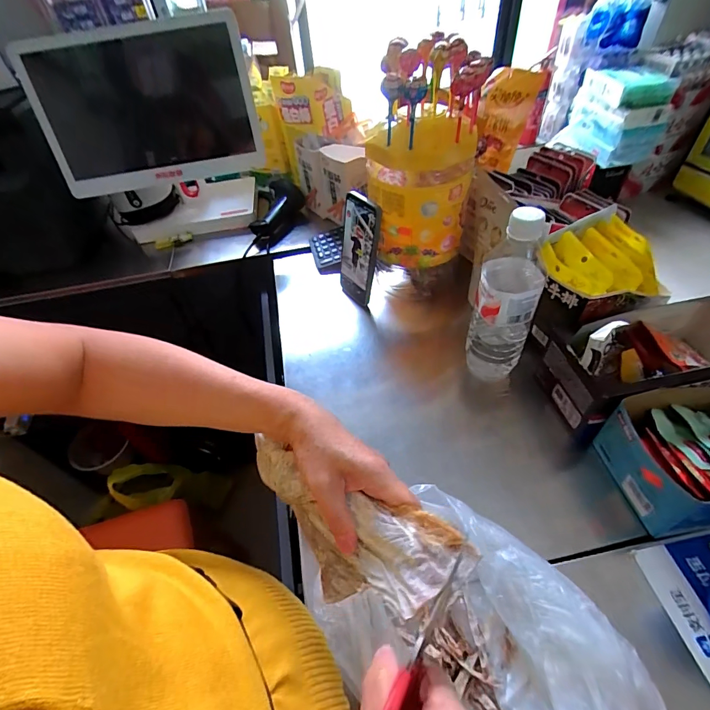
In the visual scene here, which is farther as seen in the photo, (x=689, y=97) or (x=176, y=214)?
(x=689, y=97)

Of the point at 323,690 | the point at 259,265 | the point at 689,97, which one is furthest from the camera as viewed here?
the point at 689,97

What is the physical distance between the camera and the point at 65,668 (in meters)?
0.118

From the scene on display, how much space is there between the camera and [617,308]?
0.452m

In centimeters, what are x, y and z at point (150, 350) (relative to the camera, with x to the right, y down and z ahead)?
(-17.2, -0.3, 32.4)

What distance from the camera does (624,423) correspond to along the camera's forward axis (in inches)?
14.97

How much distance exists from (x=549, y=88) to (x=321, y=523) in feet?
7.859

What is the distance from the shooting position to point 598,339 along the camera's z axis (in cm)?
39.3

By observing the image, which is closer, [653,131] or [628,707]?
[628,707]

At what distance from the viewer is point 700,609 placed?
338 millimetres

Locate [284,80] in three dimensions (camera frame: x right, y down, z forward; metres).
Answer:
(-0.124, -0.482, 0.677)

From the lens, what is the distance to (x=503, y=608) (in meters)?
0.314

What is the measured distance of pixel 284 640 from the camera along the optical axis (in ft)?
0.868

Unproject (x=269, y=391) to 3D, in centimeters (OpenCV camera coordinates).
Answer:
(-7.2, 3.1, 32.6)

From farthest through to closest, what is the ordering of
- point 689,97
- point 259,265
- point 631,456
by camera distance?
1. point 689,97
2. point 259,265
3. point 631,456

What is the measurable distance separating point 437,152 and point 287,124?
17.06 inches

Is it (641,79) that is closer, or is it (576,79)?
(641,79)

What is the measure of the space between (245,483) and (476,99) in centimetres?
118.7

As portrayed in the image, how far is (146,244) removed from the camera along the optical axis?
0.799 meters

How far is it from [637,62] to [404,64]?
2.140 m

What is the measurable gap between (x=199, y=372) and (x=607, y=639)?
0.374 m

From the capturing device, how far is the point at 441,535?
0.266 meters

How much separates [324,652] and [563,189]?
25.31 inches
